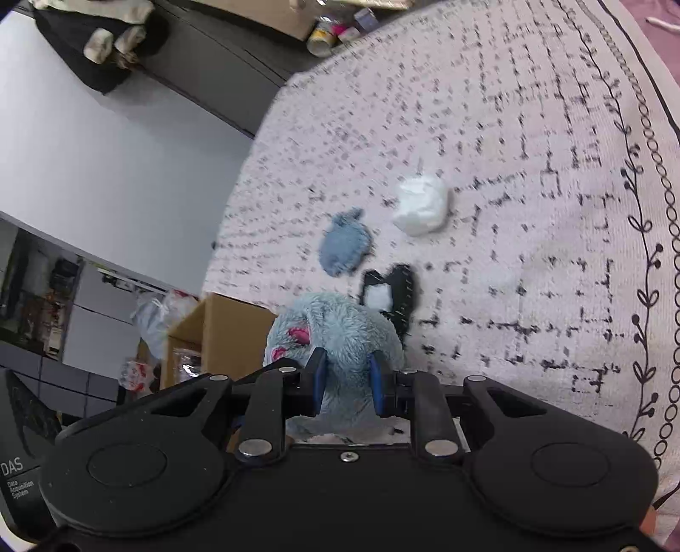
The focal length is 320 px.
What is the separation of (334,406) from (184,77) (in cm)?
164.5

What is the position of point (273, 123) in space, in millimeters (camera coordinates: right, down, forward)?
(-151, -315, 570)

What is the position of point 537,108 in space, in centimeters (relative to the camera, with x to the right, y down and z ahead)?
(15.5, -14.3, 19.9)

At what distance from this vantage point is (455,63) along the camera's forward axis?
286mm

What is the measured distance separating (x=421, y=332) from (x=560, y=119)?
201mm

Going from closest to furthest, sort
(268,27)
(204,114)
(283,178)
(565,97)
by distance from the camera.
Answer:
(565,97), (283,178), (268,27), (204,114)

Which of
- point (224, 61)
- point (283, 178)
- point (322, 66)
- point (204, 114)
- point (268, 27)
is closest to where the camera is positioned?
point (283, 178)

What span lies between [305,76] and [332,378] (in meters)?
0.64

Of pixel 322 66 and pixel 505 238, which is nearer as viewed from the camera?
pixel 505 238

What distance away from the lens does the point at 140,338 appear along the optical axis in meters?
2.13

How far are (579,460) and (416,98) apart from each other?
36.3 centimetres

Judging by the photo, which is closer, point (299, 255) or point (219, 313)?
point (219, 313)

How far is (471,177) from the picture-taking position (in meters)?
0.23

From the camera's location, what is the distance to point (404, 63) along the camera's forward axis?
0.35 m

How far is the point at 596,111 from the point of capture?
16.2cm

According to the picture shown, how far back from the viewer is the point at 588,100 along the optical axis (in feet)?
0.55

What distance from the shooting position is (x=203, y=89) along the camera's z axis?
4.049 feet

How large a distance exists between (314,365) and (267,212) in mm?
380

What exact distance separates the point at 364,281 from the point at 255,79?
1.33 m

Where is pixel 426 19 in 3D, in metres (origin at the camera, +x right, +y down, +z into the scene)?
(0.115, -0.389, 0.343)

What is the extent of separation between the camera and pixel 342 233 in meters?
0.30

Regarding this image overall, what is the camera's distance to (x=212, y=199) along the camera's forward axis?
1.45 m
